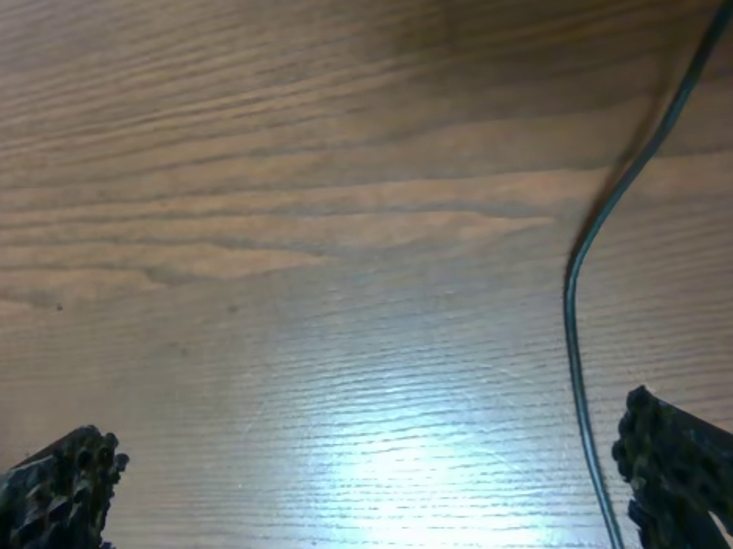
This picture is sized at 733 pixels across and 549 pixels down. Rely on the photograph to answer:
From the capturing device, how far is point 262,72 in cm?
25.2

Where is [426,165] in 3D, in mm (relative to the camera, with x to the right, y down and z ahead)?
(28, -51, 240)

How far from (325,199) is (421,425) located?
0.12m

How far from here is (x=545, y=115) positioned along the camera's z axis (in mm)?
229

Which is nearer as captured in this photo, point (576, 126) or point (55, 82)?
point (576, 126)

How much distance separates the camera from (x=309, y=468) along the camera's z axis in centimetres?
26.2

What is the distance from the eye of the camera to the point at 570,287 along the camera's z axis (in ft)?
0.76

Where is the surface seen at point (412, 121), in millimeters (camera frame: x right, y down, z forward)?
(21, -72, 240)

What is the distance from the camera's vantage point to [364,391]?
25.4cm

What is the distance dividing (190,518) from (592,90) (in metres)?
0.30

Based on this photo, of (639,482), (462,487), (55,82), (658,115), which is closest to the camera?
(639,482)

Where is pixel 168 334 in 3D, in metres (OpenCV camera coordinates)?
(-0.107, 0.033, 0.272)

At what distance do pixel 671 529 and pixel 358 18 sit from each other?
23.5 cm

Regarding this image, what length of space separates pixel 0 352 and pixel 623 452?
1.093 ft

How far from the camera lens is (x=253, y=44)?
0.25m

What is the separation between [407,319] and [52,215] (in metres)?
0.21

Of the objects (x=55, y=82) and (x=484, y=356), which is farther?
(x=55, y=82)

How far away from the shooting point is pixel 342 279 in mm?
252

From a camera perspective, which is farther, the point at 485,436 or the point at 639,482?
the point at 485,436

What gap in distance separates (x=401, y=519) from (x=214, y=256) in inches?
6.45

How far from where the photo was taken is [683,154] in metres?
0.22

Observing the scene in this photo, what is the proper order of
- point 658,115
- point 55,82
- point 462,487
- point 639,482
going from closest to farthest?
point 639,482, point 658,115, point 462,487, point 55,82

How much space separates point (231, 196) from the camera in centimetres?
26.0
